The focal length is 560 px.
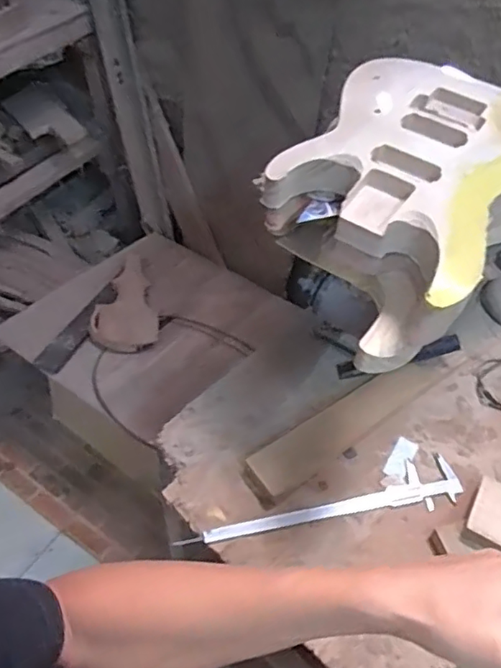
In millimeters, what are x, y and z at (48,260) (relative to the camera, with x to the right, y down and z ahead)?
(-613, -223, 1706)

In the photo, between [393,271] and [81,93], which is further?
[81,93]

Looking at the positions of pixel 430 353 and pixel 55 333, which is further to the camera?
pixel 55 333

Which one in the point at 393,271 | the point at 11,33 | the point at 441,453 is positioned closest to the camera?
the point at 393,271

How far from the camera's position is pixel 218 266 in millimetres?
1743

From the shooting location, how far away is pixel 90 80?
4.971ft

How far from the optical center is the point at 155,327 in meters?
1.478

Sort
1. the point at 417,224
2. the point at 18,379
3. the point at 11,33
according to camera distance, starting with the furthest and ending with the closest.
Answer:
the point at 18,379 > the point at 11,33 > the point at 417,224

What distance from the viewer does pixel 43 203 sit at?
69.54 inches

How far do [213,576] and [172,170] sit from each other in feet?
4.871

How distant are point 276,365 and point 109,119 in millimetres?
1024

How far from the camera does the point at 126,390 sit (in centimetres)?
133.5

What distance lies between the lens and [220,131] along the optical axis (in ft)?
5.122

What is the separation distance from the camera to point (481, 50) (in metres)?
1.055

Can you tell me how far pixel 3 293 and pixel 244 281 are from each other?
68.9cm

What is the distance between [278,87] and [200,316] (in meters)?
0.618

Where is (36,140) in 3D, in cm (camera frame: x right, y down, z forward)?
(-59.1, -53.4, 155.3)

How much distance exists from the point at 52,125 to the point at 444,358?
1225 millimetres

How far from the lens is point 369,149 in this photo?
0.672 meters

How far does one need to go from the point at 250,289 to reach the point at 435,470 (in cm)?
94.6

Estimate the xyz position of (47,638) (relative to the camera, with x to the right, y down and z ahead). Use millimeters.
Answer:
(-123, 185, 338)

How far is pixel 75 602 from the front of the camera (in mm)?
369

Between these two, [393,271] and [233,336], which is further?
[233,336]
